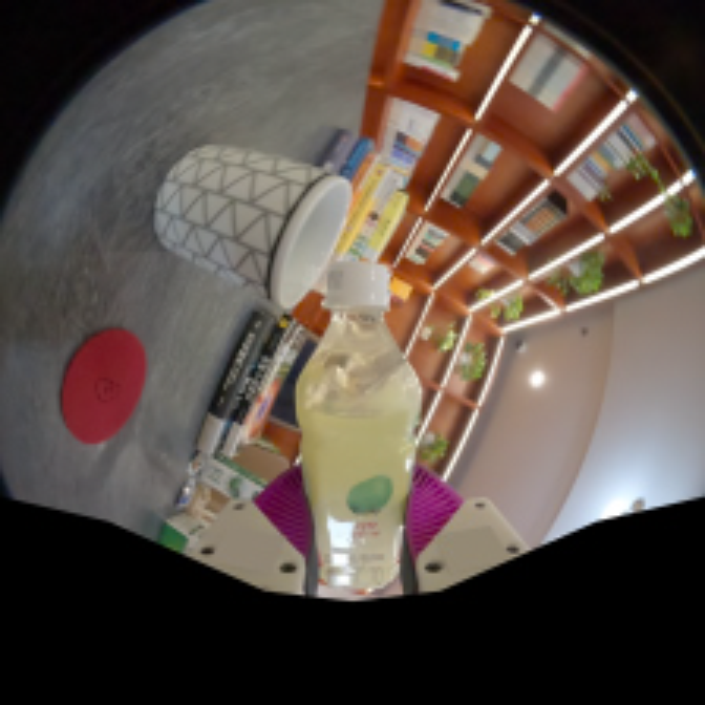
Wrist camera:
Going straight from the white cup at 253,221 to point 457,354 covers 251.1 cm.
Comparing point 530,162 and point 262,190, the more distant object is point 530,162.
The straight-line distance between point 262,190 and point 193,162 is 5.5 cm.
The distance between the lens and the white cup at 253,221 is 10.2 cm.
